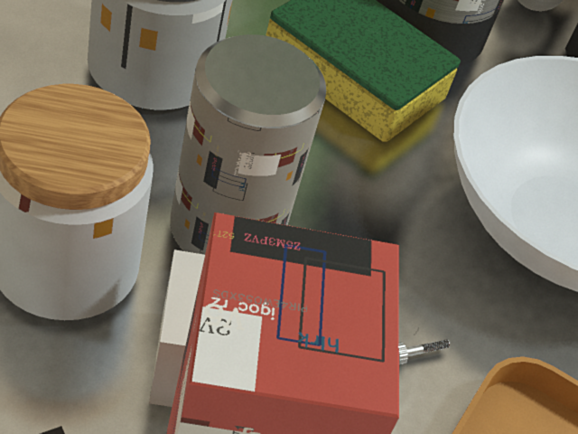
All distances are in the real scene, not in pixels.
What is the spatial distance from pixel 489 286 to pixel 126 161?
24.3 centimetres

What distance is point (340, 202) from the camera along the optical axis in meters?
0.665

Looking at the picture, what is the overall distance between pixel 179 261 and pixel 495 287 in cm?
20.4

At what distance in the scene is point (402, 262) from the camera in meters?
0.643

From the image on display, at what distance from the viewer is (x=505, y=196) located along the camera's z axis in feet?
2.257

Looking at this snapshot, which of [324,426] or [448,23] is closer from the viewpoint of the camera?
[324,426]

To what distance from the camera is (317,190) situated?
66.7cm

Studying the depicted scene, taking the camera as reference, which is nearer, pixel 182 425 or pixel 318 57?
pixel 182 425

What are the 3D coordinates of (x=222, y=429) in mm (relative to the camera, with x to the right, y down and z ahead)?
(-22, 71, 368)

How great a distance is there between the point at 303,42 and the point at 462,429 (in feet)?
0.894

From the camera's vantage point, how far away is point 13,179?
502 mm

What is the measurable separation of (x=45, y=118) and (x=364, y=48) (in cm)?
25.7

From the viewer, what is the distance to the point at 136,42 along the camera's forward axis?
63.8cm

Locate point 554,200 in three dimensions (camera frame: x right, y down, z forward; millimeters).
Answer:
(169, -11, 696)

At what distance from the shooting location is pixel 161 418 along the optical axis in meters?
0.546

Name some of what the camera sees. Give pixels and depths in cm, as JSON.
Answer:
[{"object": "can", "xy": [245, 135], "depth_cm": 52.9}, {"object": "bolt", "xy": [420, 349], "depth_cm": 59.4}]

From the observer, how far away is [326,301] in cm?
38.0
